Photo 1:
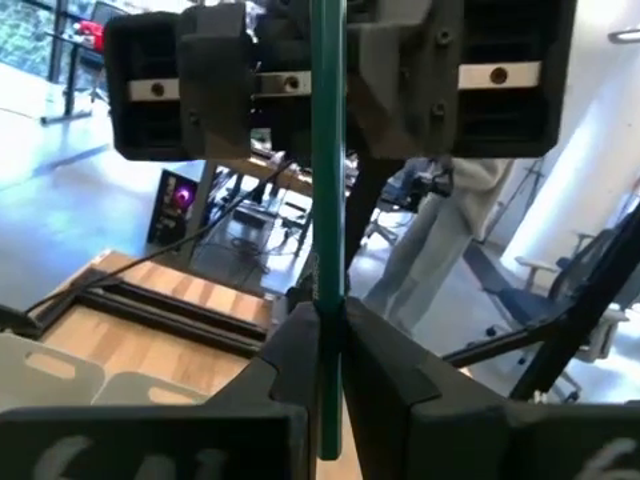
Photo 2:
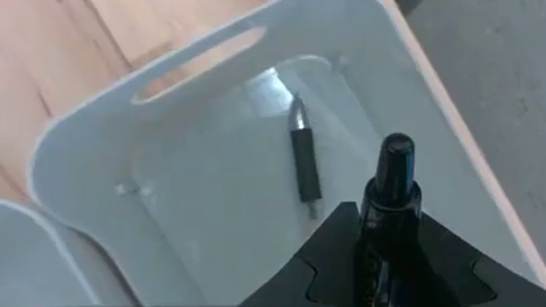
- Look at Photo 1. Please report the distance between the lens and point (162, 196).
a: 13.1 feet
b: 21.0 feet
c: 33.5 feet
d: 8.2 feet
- d
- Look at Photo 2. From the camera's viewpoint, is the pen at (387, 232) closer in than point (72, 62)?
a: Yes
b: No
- a
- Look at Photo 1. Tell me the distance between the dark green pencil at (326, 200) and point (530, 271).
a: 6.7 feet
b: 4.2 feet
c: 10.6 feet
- c
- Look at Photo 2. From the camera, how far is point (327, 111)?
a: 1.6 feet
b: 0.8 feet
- b
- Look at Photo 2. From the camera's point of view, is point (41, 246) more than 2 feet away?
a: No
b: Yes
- a
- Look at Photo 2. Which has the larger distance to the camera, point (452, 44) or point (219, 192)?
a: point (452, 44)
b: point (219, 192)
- a
